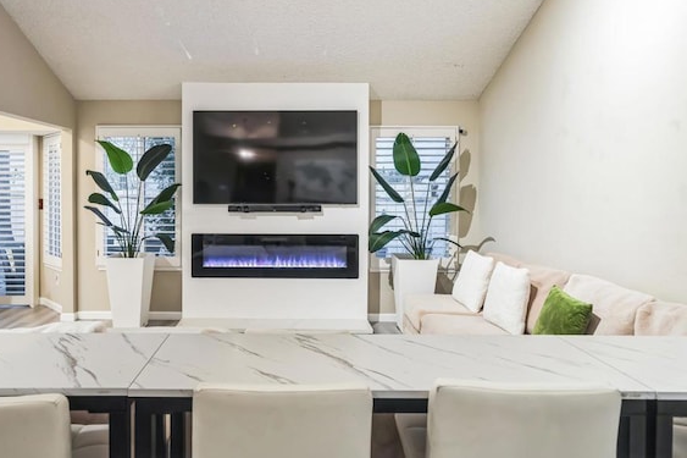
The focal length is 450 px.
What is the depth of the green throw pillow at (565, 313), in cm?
255.3
